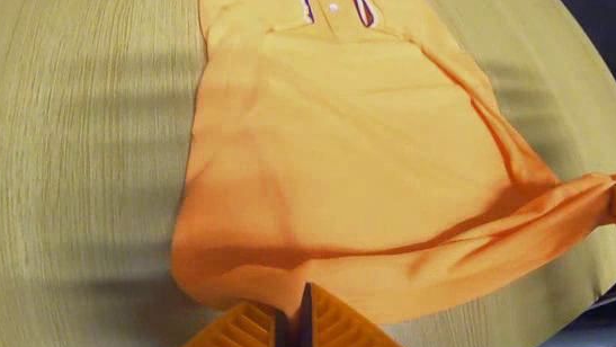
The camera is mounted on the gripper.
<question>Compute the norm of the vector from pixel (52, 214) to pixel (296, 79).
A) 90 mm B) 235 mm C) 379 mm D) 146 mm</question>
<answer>B</answer>
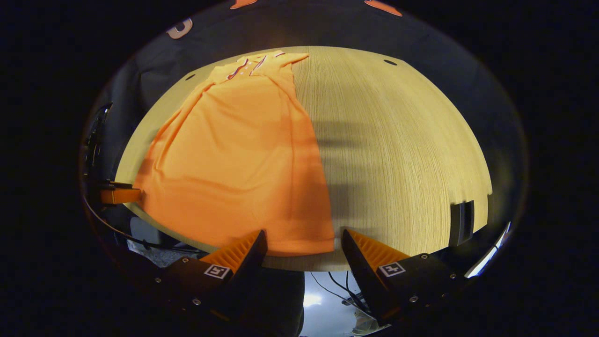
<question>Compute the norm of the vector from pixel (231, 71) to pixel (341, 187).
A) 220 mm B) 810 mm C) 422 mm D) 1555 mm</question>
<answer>C</answer>
